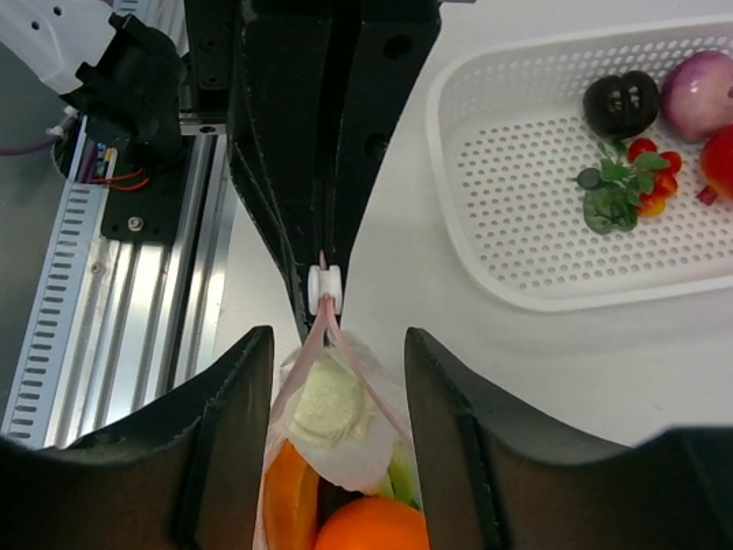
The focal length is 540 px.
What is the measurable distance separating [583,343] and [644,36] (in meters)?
0.282

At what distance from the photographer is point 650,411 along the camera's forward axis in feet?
1.551

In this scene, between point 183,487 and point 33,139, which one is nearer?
point 183,487

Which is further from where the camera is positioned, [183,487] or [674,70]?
[674,70]

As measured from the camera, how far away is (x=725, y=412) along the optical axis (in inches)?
18.68

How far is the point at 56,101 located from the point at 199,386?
0.557m

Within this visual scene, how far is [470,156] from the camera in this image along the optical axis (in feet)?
1.735

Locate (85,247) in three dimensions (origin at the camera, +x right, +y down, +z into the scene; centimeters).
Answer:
(-26.5, -2.6, 49.1)

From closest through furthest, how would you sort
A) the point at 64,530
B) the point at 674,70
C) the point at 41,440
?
the point at 64,530, the point at 41,440, the point at 674,70

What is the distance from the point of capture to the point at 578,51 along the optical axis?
19.12 inches

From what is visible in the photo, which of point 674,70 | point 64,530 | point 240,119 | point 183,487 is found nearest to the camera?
point 64,530

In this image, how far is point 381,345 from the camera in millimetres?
479

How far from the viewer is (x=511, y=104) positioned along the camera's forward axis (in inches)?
20.89

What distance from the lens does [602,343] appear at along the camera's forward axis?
1.599 ft

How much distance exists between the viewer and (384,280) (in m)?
0.495

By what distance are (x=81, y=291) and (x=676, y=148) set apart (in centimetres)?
58.7

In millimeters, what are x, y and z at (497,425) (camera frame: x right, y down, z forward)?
(20, 23, 83)

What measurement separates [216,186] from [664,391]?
453 millimetres

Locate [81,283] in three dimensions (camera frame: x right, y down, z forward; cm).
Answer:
(-26.4, 0.8, 48.2)

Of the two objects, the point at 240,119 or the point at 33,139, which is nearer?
the point at 240,119

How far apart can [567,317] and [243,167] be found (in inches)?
14.98

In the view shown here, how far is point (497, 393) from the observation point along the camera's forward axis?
0.098 m

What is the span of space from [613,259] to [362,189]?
0.409 m
